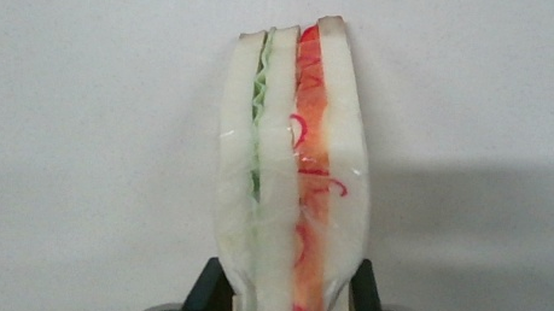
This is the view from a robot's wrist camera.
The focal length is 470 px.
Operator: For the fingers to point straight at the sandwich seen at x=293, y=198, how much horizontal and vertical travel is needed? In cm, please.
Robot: right 0 cm / up 4 cm
